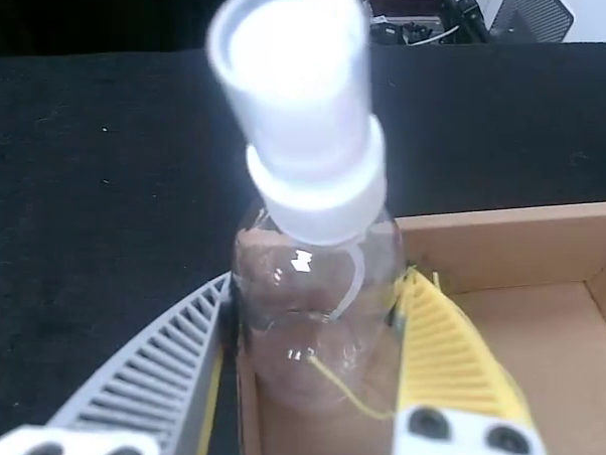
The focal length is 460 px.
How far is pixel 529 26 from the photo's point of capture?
3.951ft

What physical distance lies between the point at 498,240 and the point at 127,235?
16.7cm

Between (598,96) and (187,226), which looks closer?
(187,226)

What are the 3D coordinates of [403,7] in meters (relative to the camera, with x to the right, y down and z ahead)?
(0.363, -0.797, 1.664)

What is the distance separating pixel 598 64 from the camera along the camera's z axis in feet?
1.071

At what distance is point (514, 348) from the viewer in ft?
0.625

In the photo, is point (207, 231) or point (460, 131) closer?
point (207, 231)

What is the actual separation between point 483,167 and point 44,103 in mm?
270

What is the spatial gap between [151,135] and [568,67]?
0.939ft

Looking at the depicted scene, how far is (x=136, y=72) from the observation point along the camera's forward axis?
0.307 m

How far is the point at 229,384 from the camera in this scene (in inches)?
7.11

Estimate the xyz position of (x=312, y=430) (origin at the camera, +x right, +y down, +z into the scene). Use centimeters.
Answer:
(0.3, 7.5, 17.1)

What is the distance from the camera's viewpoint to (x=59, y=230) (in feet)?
0.736

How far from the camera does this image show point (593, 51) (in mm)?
337

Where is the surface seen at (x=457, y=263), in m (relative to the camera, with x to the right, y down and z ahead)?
(0.061, 0.014, 0.183)

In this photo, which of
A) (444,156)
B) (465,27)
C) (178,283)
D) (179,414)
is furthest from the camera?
(465,27)

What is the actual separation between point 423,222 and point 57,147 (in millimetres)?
212

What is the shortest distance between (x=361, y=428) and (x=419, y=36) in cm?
166.3

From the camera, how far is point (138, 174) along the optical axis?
9.85 inches

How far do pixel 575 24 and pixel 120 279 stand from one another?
1.177 m

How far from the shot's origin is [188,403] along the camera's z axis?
0.088 metres

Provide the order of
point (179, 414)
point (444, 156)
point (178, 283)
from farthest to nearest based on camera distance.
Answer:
point (444, 156), point (178, 283), point (179, 414)
